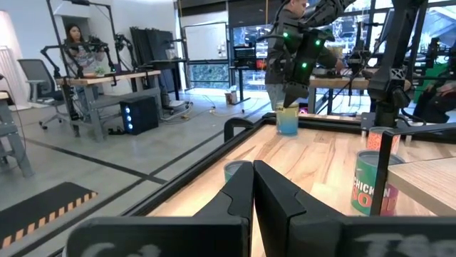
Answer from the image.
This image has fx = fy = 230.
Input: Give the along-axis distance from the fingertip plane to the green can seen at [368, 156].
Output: 23.7 centimetres.
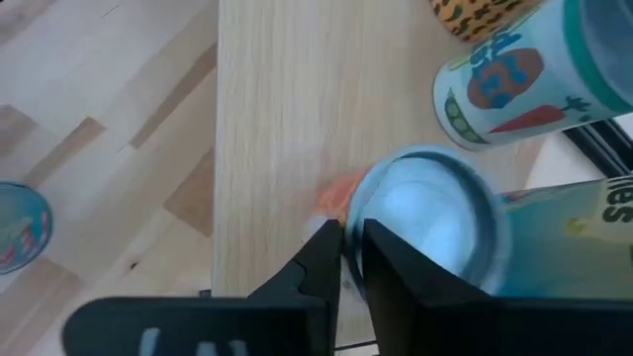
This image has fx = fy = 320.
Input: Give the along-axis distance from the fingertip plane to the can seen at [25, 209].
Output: 8.8 centimetres.
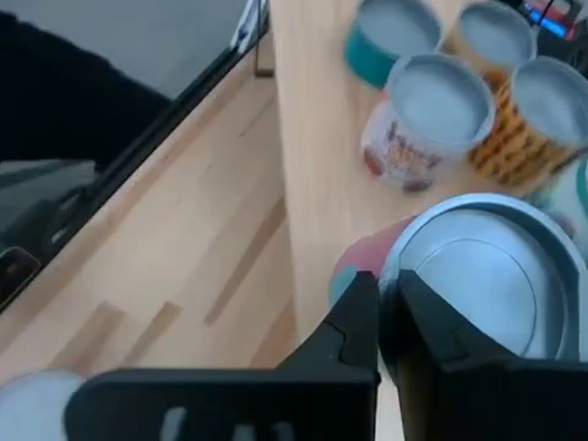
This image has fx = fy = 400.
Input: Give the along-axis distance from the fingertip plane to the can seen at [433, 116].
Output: 13.2 centimetres.
